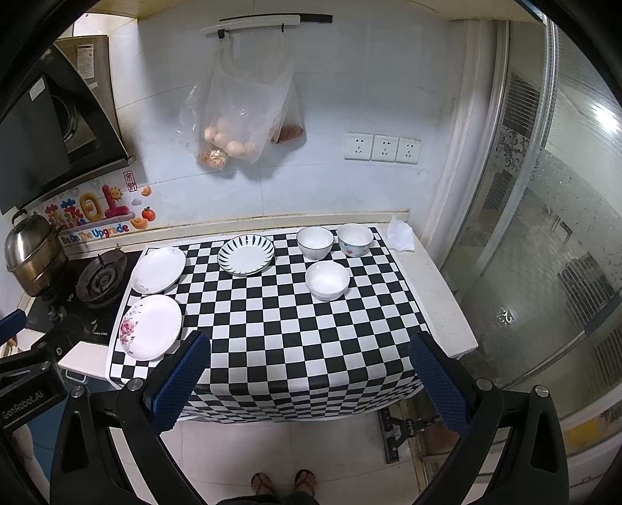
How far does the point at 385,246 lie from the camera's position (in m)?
0.795

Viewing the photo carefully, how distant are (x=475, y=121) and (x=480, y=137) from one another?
5.3 centimetres

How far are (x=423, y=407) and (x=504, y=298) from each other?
27.34 inches

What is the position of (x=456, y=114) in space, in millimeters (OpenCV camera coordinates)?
(456, -455, 533)

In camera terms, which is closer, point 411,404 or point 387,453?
point 387,453

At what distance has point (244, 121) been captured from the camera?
0.530 meters

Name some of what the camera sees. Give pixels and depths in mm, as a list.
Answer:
- checkered cloth (272,330): 563 mm

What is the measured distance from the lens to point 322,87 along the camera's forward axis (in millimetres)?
541

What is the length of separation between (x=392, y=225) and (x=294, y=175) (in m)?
0.394

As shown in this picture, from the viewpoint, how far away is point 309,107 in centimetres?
58.1

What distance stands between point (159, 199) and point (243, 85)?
488mm

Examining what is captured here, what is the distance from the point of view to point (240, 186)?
2.416ft

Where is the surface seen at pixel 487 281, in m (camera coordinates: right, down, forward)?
(0.567, 0.062, 0.607)

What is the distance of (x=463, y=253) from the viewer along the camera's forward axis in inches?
28.08

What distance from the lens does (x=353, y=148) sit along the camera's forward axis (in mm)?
690

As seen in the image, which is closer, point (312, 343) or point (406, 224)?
point (312, 343)

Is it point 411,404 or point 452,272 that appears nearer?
point 452,272

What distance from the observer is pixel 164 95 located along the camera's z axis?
1.540ft
